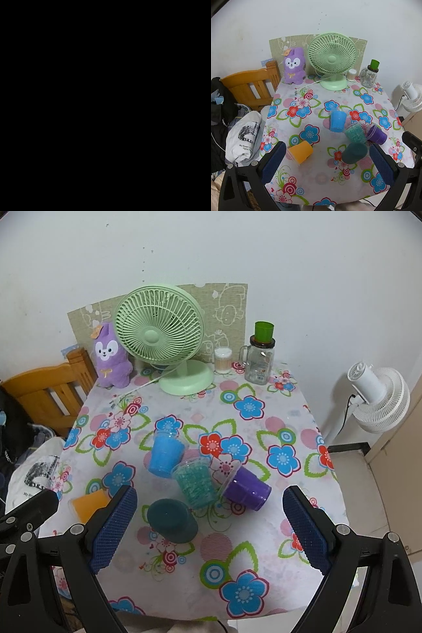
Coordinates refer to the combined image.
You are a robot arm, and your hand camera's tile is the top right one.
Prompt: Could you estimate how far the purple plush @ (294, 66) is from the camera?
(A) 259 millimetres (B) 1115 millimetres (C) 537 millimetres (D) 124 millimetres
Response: (C)

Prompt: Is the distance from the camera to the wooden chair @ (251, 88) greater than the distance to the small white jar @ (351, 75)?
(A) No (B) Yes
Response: (B)

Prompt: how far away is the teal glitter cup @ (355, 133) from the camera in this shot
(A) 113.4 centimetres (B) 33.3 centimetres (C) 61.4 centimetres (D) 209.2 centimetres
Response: (B)

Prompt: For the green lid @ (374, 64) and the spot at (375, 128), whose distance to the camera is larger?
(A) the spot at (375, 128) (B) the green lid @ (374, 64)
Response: (B)

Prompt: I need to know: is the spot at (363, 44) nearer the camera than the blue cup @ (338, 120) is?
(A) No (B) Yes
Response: (A)

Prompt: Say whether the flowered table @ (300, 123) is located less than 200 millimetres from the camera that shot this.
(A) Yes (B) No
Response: (B)

